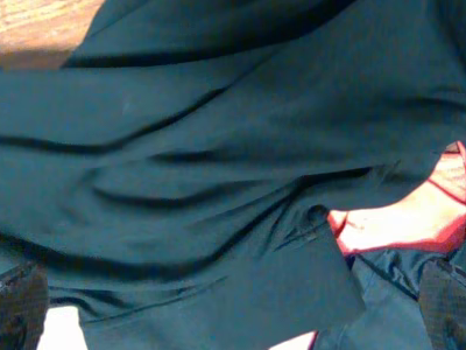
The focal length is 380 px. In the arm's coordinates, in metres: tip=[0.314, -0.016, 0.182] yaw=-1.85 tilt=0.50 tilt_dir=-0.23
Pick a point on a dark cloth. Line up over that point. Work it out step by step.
Dark cloth: pixel (284, 68)
Going straight down, the gripper lands at: (239, 216)
Offset right in the image: about 0.033 m
Offset up in the image: about 0.109 m
Image right, in the arm's axes = (cos(yaw), sin(yaw)) = (cos(-1.85), sin(-1.85)) = (-0.276, -0.961)
Image up, in the arm's axes = (-sin(yaw), cos(yaw)) = (0.961, -0.276)
Move = offset right * image right + offset up * image up = 0.033 * (-0.276, -0.961) + 0.109 * (0.961, -0.276) = (0.096, -0.062) m
Target = tip + move = (0.314, -0.016) + (0.096, -0.062) = (0.410, -0.078) m
Distance to move = sqrt(0.096^2 + (-0.062)^2) = 0.114 m
Already lined up (within 0.02 m)? 0.114 >= 0.02, so no
